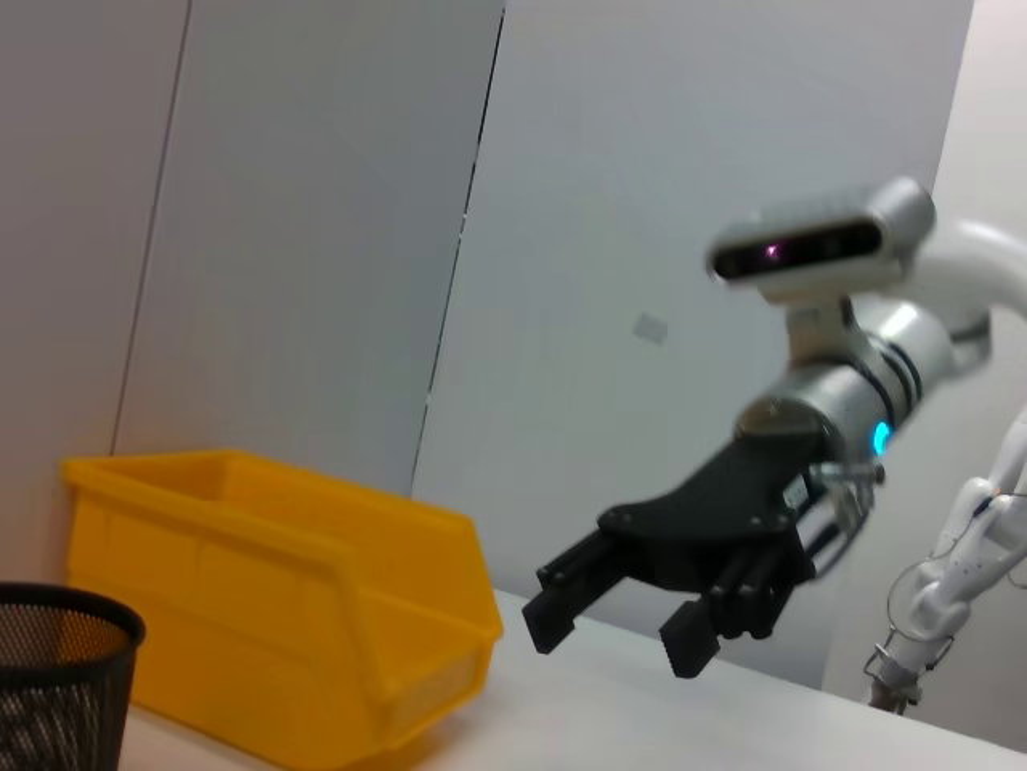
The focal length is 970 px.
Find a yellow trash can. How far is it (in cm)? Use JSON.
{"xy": [318, 611], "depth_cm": 46.8}
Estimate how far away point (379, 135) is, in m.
0.76
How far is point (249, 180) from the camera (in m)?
0.62
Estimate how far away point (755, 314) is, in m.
0.84
